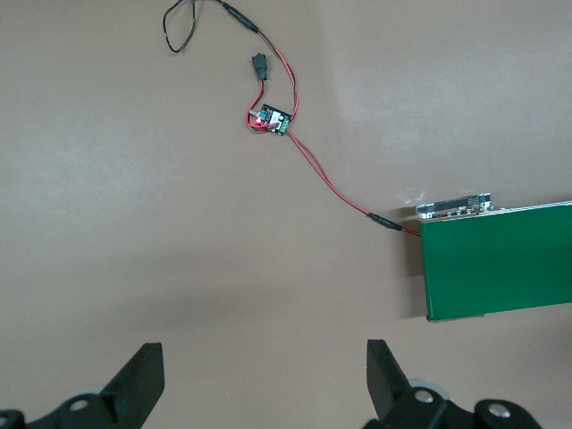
The distance from the camera to point (x=376, y=179) is 56.3 centimetres.
The real-world distance between point (x=376, y=179) and point (x=209, y=73) is approximately 31.7 centimetres.
Point (x=209, y=73) sits 55.0 centimetres from the camera.
Seen from the camera, point (x=104, y=28) lies at a depth of 54.5 centimetres.
